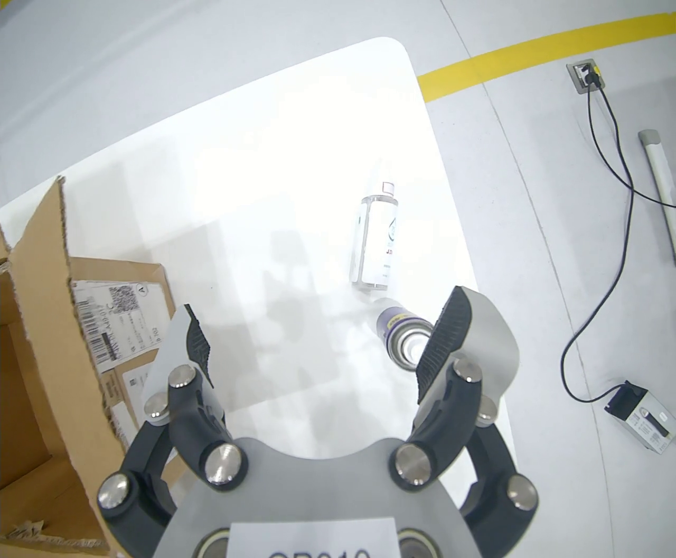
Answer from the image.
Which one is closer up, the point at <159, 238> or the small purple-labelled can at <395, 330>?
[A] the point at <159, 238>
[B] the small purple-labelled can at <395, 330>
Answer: [B]
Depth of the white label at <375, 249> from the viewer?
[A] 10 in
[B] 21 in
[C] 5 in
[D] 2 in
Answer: [A]
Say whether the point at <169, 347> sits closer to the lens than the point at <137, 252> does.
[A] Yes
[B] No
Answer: [A]
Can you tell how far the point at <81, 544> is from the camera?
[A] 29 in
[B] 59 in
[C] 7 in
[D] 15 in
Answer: [C]
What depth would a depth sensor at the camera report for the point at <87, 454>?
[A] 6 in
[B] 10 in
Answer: [A]
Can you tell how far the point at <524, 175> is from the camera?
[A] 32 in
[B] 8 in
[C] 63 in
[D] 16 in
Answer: [A]
